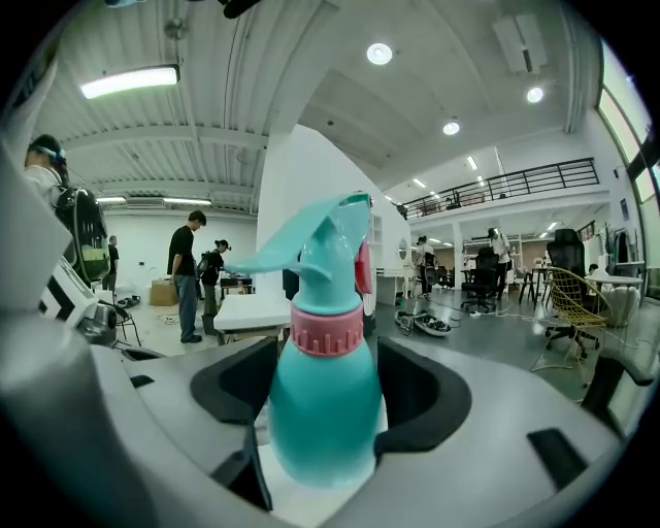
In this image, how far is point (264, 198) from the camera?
4.743 feet

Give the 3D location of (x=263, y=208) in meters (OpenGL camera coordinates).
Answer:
(-0.646, 0.522, -1.441)

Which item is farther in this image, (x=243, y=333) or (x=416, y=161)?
(x=416, y=161)

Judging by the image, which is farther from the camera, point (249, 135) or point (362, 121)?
point (362, 121)

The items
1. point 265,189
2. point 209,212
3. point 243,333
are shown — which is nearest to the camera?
point 243,333

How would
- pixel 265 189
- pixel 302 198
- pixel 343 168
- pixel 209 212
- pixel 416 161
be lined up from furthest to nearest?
1. pixel 416 161
2. pixel 209 212
3. pixel 343 168
4. pixel 302 198
5. pixel 265 189

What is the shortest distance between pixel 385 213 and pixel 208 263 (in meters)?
3.776

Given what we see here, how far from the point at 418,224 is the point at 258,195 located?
5.337 m

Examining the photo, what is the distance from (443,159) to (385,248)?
4657 millimetres

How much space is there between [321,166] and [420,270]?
322.8 cm

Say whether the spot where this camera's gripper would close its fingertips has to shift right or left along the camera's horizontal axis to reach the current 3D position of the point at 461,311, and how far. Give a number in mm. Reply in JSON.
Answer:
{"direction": "right", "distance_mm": 2200}

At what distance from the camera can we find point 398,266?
3.386 meters

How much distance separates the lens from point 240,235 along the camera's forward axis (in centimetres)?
426.7

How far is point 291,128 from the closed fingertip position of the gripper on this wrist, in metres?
2.081

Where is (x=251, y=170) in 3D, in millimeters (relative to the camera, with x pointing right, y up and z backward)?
(-1461, 1715, -2528)

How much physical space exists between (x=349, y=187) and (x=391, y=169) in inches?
183.66

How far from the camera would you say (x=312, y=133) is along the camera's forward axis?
104.13 inches

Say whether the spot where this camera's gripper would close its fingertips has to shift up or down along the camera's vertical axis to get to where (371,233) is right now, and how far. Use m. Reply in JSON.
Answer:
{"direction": "up", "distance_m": 0.605}

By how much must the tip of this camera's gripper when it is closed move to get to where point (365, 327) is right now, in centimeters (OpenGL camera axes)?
(36.4, -58.5, -130.2)

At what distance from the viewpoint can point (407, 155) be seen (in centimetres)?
519.9

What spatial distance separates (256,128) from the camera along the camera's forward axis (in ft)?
5.217

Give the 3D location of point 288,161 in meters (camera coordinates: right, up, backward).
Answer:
(-0.434, 1.081, -1.490)

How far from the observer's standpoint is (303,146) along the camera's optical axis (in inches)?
96.87

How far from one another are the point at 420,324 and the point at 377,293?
59.82 inches

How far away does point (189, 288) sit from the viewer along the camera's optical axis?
1518 mm

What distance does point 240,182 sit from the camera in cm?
287.9

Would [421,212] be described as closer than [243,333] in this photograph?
No
